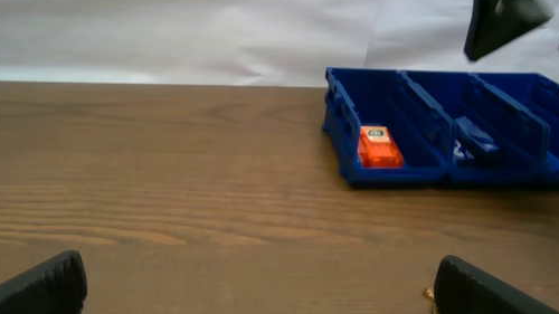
The lateral correction needed for the blue tray located at 512,117 is to the right.
The distance between the lens and the blue tray located at 512,117 is 0.404 m.
